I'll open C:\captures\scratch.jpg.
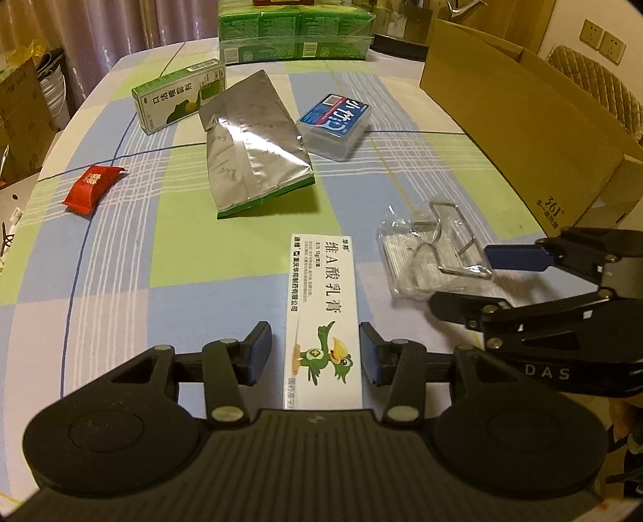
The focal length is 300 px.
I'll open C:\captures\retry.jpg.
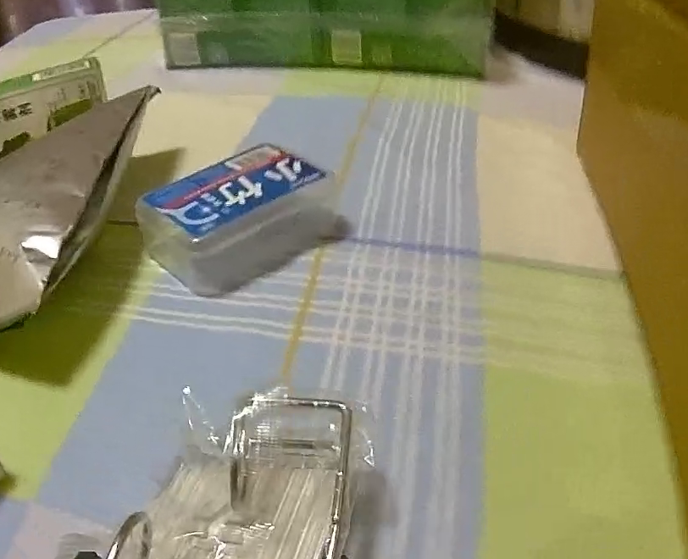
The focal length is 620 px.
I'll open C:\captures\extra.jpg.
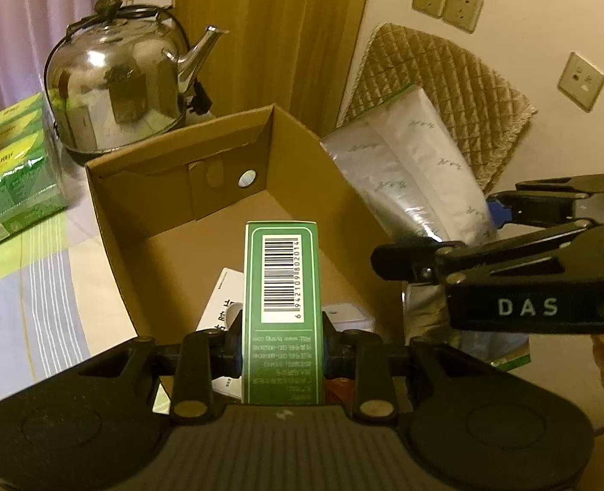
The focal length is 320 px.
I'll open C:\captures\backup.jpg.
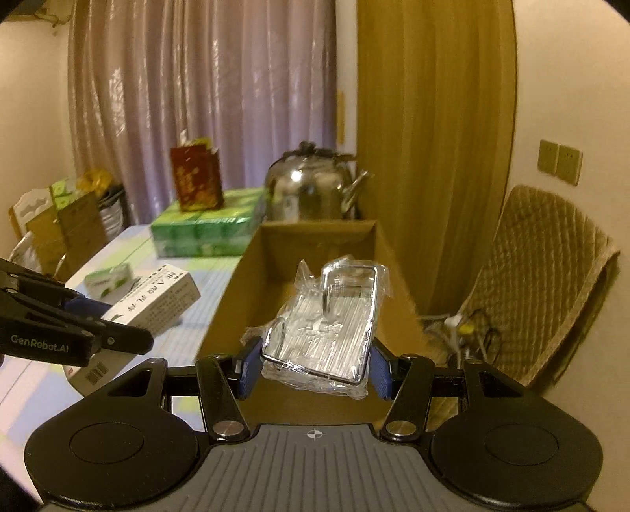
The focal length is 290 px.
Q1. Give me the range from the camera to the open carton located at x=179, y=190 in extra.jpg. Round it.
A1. 31 cm

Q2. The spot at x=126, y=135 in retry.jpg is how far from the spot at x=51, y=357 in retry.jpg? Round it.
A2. 12 cm

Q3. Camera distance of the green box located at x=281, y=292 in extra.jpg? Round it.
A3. 12 cm

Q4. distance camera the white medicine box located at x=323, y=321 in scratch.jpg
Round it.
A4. 15 cm

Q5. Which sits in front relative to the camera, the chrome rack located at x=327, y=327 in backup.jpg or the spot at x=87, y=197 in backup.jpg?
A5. the chrome rack located at x=327, y=327 in backup.jpg

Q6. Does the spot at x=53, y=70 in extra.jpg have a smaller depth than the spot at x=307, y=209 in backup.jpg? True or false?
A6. true

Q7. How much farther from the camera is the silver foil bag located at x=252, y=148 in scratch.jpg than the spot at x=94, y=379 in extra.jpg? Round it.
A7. 15 cm

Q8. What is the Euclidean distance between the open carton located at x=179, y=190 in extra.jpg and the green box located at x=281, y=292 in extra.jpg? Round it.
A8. 24 cm

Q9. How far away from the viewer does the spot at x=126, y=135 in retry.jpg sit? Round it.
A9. 29 cm

